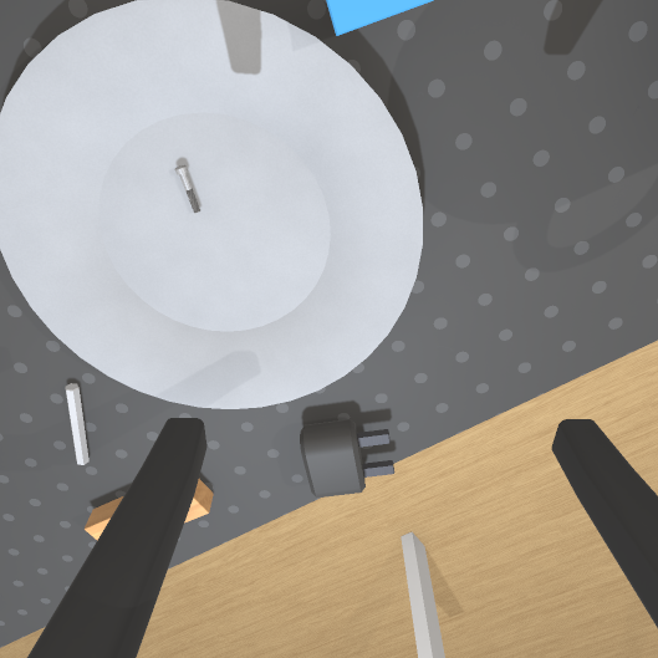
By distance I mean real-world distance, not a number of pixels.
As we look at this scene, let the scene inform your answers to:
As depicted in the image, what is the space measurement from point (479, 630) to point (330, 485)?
2.07 meters

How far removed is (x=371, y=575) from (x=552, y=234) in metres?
1.81

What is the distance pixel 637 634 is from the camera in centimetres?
200.8

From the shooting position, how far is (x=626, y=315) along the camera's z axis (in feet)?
0.82

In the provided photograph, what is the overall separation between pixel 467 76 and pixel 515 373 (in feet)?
0.46

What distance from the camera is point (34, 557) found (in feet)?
1.11

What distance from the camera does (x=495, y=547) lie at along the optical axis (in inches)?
68.62

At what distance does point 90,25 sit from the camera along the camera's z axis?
0.574 ft

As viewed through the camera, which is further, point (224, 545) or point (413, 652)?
point (413, 652)

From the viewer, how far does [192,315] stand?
0.802 feet

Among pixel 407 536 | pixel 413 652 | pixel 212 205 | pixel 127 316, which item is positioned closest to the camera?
pixel 212 205

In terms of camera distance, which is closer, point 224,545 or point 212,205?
point 212,205

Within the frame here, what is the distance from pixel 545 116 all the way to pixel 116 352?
0.20 meters

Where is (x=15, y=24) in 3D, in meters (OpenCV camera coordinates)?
(-0.110, -0.107, 0.188)

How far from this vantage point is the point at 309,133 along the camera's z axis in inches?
7.85

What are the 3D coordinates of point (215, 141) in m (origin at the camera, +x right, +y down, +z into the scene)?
(-0.043, -0.072, 0.205)

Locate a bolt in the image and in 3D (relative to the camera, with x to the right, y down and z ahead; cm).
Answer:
[188,187], at (-5.5, -5.6, 21.0)

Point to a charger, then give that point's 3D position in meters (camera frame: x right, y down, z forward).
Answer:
(340,457), at (0.005, 0.064, 0.268)

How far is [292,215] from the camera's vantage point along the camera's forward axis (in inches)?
8.68

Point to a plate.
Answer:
[260,179]
